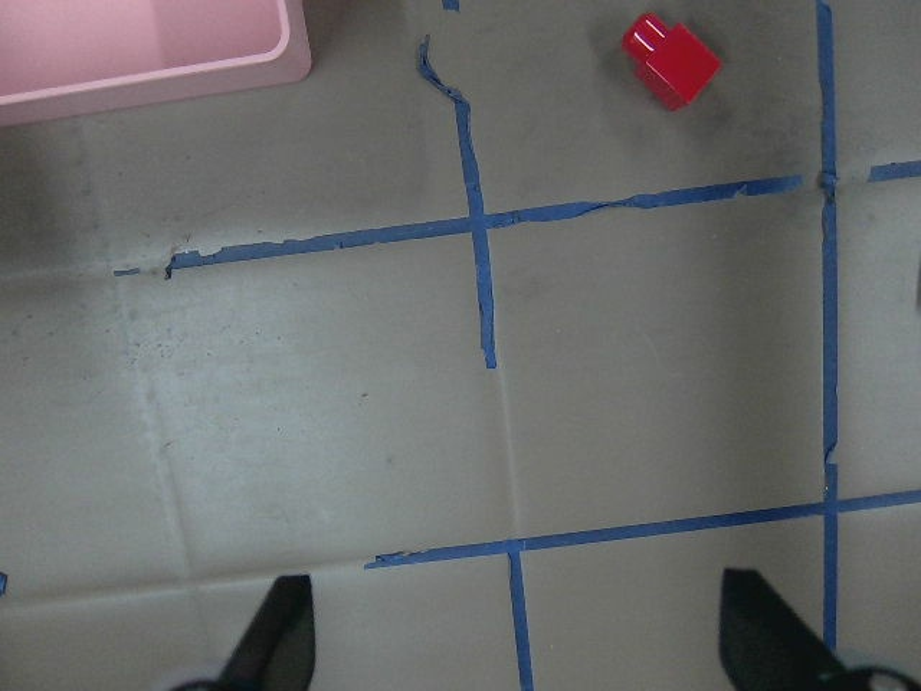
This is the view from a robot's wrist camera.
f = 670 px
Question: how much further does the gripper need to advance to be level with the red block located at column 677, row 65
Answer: 27.0 centimeters.

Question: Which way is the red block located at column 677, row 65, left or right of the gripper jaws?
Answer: Right.

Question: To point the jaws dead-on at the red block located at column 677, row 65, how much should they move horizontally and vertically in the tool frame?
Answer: Right 11.7 centimeters / up 19.9 centimeters.

